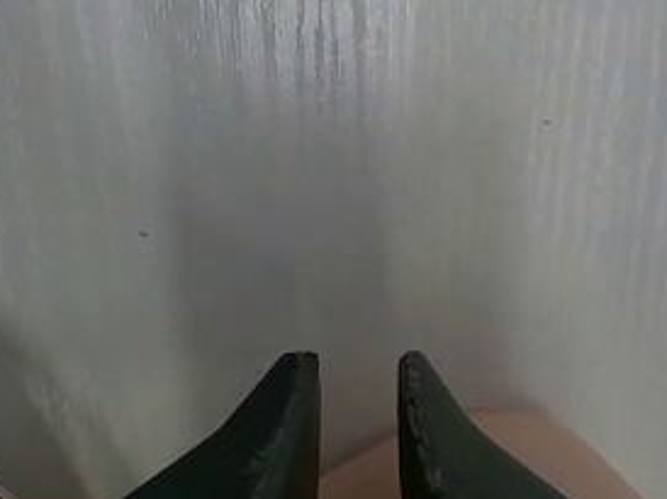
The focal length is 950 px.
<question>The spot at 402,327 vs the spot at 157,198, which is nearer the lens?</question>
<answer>The spot at 157,198, it seems.</answer>
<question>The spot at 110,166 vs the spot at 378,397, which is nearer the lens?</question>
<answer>The spot at 110,166, it seems.</answer>
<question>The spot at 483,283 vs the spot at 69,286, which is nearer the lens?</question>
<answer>The spot at 69,286, it seems.</answer>
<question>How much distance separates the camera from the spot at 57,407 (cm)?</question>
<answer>The depth is 14.6 cm.</answer>
